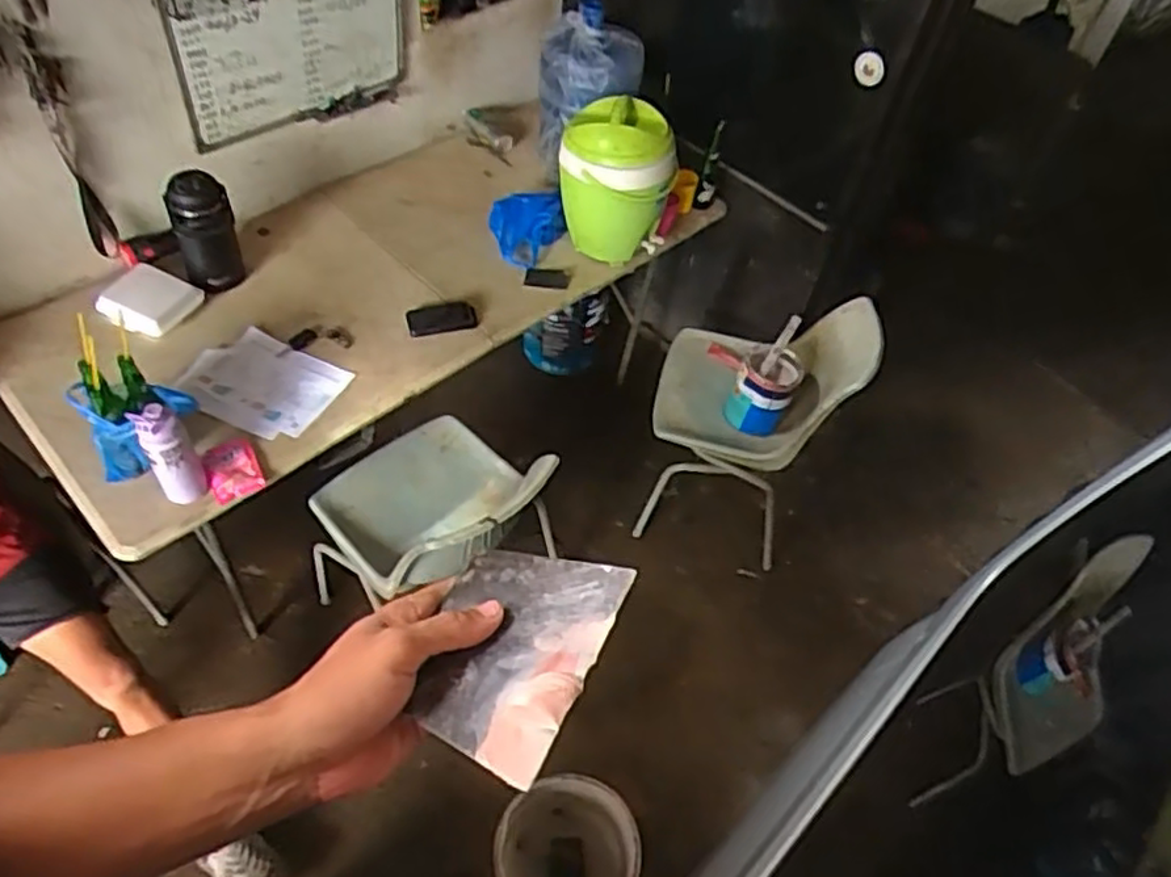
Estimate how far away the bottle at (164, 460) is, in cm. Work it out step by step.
Opposite edges: (147, 404), (195, 502)
Physical span: about 20.5 cm
Span in pixels = sqrt((195 - 147)^2 + (502 - 404)^2) = 109 px
Focal length: about 820 px
Distance from the camera = focal length * physical span / span in pixels = 820 * 20.5 / 109 = 154.2 cm
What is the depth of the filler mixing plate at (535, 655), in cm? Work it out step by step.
Opposite edges: (616, 565), (506, 784)
Physical span: about 13.8 cm
Span in pixels = sqrt((616 - 506)^2 + (784 - 565)^2) = 245 px
Distance from the camera = focal length * physical span / span in pixels = 820 * 13.8 / 245 = 46.2 cm
